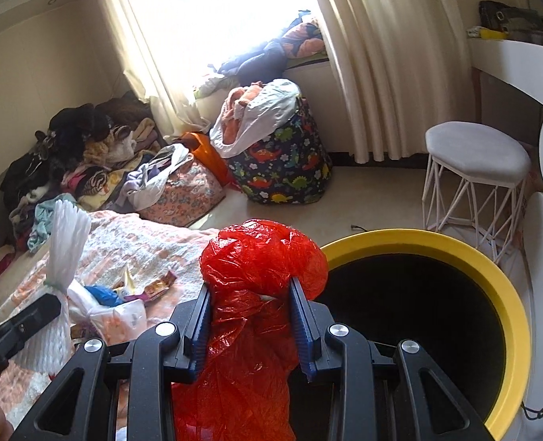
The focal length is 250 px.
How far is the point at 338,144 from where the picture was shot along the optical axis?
4.280 ft

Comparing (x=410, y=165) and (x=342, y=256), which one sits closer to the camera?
(x=342, y=256)

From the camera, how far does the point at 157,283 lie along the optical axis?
310mm

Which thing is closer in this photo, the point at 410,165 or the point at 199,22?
the point at 410,165

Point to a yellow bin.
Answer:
[493, 280]

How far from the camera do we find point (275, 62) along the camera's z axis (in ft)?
3.686

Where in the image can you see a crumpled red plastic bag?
(254, 340)

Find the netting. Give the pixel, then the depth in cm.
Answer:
(65,237), 14.1 cm

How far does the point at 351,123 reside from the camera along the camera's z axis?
41.44 inches

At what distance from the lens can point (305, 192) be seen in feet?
3.962

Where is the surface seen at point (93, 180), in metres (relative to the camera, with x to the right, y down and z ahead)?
(-1.221, -0.281, 1.349)

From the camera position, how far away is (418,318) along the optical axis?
23.9 centimetres

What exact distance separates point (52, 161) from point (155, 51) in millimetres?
1052

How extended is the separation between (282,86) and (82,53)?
240.5cm

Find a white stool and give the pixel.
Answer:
(477, 169)

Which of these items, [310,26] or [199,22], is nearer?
[310,26]

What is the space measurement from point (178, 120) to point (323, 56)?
1.089m

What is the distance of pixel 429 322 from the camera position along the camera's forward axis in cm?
22.9

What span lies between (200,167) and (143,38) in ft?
3.520

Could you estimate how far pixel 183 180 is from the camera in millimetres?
1362

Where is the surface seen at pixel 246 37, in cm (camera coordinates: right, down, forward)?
(-14.2, -126.2, 132.9)
